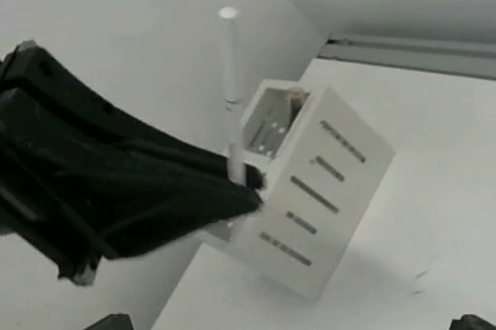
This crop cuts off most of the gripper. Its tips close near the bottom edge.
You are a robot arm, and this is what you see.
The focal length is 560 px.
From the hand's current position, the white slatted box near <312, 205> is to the right.
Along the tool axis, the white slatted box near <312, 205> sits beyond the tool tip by 32.2cm.
